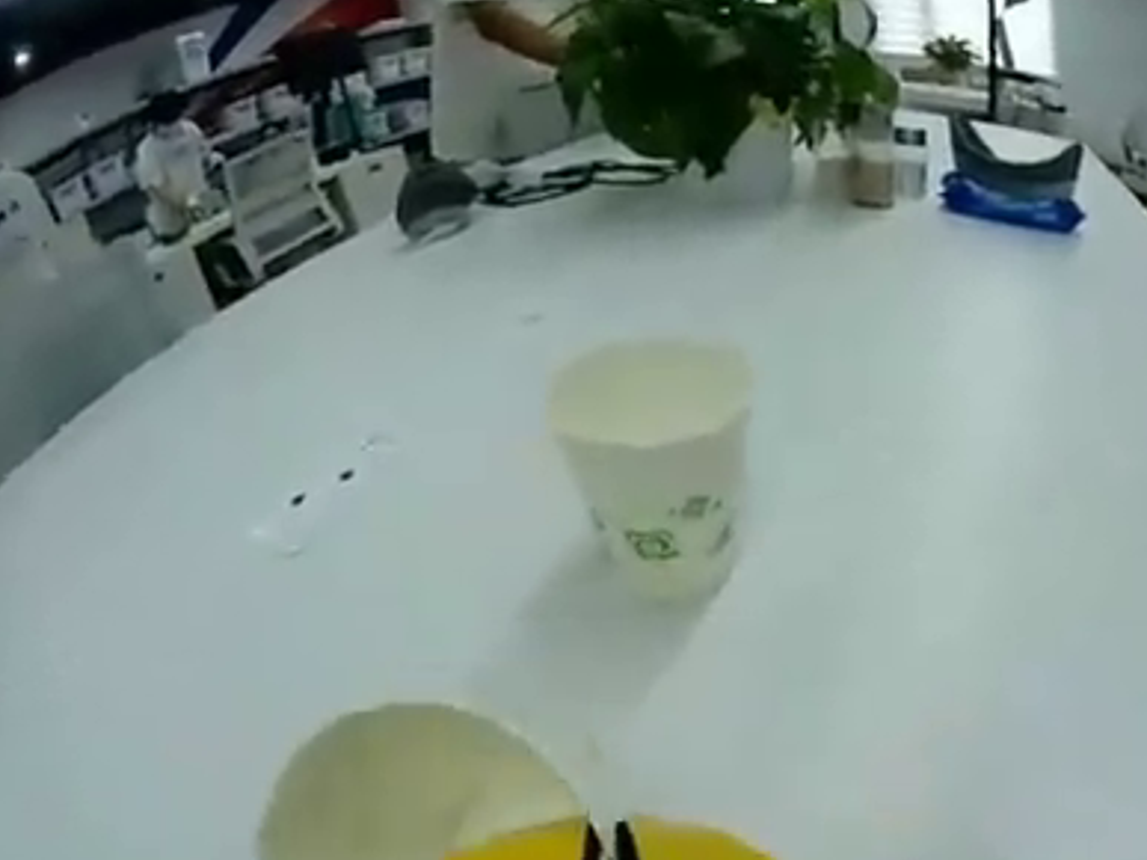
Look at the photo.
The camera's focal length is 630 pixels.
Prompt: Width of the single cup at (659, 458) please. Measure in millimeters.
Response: 60 millimeters

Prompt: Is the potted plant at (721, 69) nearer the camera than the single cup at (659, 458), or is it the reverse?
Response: The single cup

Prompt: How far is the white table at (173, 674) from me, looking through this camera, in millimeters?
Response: 257 millimeters

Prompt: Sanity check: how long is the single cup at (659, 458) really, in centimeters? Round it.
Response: 10 centimeters

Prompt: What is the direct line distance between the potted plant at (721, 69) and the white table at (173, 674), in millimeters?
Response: 663 millimeters

